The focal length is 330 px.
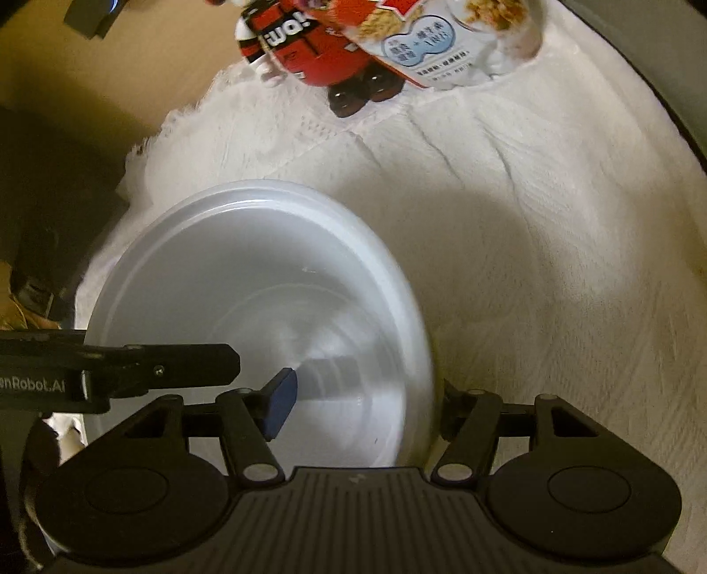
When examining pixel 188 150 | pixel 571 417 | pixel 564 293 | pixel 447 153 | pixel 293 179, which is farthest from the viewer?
pixel 188 150

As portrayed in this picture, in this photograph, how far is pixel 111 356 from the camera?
0.095 metres

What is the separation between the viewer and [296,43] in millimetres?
216

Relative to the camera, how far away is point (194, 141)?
0.393 m

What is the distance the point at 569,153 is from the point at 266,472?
0.744 feet

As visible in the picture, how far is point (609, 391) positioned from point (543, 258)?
0.080 m

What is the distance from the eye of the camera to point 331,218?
0.095m

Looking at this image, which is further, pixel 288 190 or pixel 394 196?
pixel 394 196

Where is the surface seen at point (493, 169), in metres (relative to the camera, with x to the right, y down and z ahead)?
(0.090, -0.087, 0.194)

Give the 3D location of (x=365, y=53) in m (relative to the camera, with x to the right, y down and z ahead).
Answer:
(0.006, -0.222, 0.237)

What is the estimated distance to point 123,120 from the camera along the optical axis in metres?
0.398

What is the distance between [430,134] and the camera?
0.236m

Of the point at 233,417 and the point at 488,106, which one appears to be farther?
the point at 488,106

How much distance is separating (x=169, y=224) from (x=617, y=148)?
9.92 inches

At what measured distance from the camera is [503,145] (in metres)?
0.195

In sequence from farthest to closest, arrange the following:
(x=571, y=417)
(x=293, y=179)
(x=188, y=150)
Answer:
1. (x=188, y=150)
2. (x=293, y=179)
3. (x=571, y=417)

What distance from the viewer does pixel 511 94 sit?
200mm

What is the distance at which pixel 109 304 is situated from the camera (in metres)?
0.122

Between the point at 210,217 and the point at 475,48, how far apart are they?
9.18 inches

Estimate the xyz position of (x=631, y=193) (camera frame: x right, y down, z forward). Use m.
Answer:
(0.157, -0.061, 0.133)

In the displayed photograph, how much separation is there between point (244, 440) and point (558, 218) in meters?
0.187

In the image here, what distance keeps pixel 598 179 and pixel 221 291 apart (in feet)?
0.721

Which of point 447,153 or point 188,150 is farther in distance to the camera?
point 188,150
